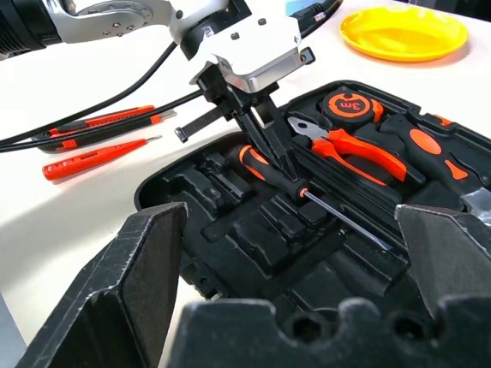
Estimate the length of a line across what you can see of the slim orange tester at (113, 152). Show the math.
Actual span ≈ 12.0 cm
Edges: (44, 175), (160, 137)
Span in the image = √((160 − 44)² + (175 − 137)²) = 122 px
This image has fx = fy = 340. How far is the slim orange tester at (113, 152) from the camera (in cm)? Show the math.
Distance from the camera = focal length × actual span / span in the image = 340 × 12.0 / 122 = 33.4 cm
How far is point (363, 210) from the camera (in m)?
0.270
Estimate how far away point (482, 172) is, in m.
0.282
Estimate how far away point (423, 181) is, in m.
0.284
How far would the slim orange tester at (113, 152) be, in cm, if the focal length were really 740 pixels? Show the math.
Distance from the camera = focal length × actual span / span in the image = 740 × 12.0 / 122 = 72.8 cm
